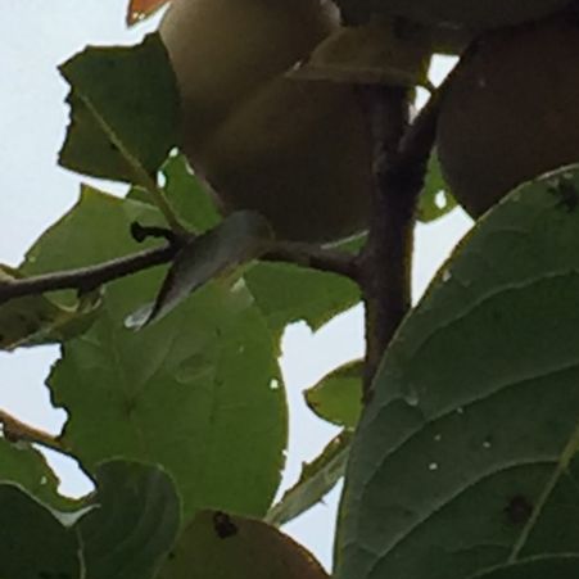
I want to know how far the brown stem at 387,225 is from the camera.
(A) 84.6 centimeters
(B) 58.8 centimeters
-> (B)
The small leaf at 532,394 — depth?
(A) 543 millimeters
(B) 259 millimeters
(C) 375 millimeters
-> (A)
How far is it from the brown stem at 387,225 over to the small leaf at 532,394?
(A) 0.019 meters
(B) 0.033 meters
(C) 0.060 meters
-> (C)
